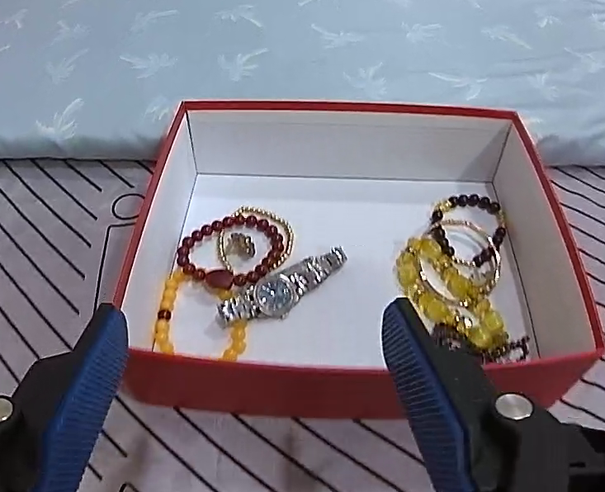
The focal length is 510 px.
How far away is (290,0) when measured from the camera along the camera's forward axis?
0.481 metres

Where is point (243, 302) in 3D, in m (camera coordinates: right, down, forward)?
(-0.033, 0.032, 0.286)

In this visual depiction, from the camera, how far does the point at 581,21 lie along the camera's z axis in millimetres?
496

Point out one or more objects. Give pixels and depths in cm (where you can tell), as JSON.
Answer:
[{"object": "silver watch", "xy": [281, 288], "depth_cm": 29.5}, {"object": "yellow bead bracelet", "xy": [165, 312]}, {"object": "dark red bead bracelet", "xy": [226, 253]}, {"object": "light blue pillow", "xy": [385, 17], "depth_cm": 46.3}, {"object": "red box", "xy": [356, 384], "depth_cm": 21.2}]

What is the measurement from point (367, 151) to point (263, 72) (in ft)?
0.384

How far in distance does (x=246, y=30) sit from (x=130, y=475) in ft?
1.240

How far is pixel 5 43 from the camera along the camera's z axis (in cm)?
42.6

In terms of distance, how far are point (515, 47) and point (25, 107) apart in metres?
0.452

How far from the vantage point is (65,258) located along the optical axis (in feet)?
1.019

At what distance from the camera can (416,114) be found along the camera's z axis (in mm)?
322

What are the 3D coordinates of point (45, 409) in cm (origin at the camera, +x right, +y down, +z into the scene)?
(-4.3, 2.9, 7.6)

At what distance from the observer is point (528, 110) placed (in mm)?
366

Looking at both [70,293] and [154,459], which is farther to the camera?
[70,293]

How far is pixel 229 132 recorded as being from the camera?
336 mm

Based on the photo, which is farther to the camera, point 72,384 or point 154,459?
point 154,459

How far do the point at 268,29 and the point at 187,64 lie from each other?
3.62 inches

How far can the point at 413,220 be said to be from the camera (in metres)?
0.340

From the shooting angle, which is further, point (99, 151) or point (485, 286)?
point (99, 151)
